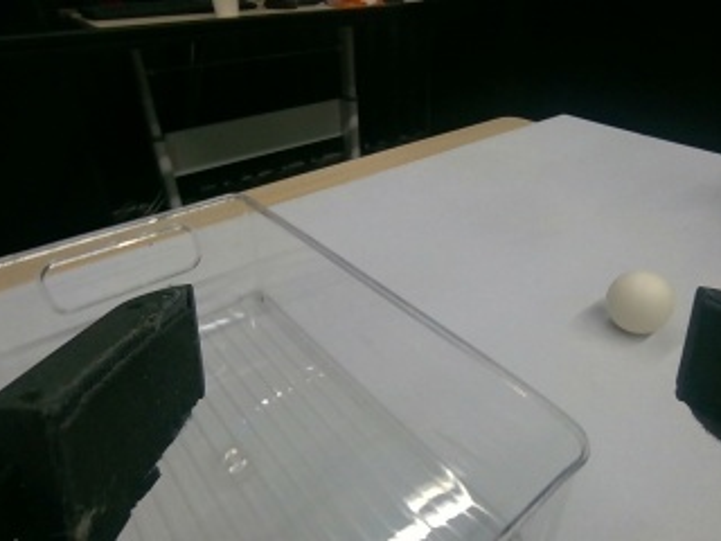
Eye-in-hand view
For the ball at pixel (638, 300) and the spot at (348, 481), whose distance to the camera is larger?
the ball at pixel (638, 300)
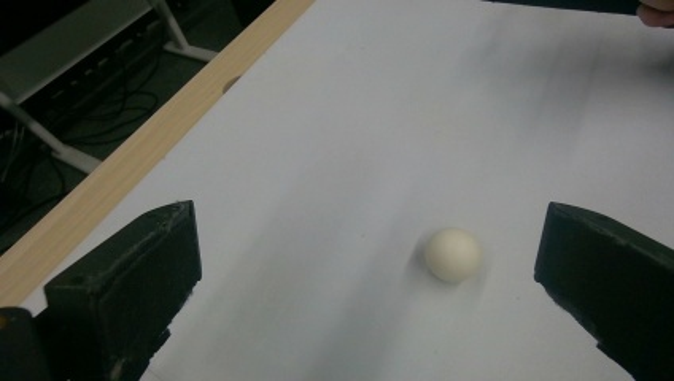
For the spot at (298, 134) and the spot at (77, 27), whose distance to the camera is larger?
the spot at (77, 27)
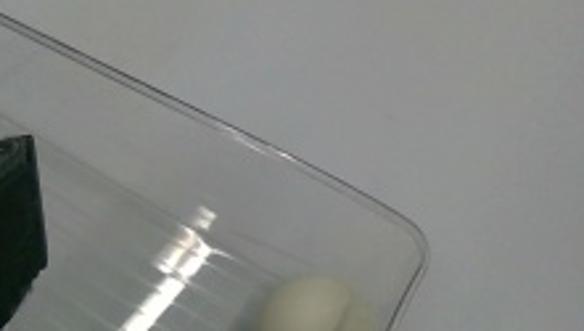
For the spot at (202, 9) and the spot at (72, 263), whose distance to the camera is larger?
the spot at (202, 9)
